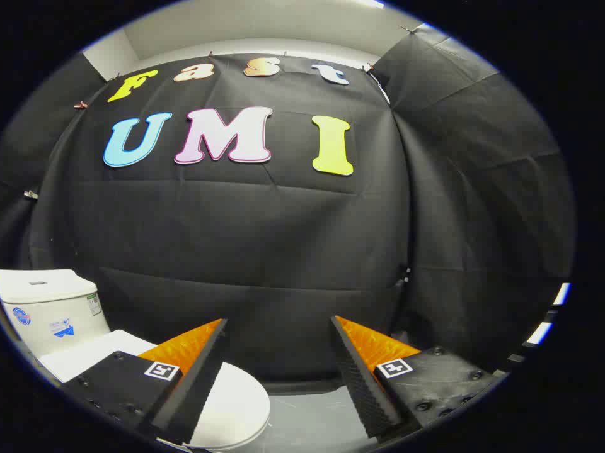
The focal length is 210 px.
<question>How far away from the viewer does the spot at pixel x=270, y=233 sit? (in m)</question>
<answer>0.662m</answer>
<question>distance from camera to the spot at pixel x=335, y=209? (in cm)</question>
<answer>72.2cm</answer>
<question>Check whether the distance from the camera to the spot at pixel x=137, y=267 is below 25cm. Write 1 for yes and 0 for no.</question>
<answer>0</answer>
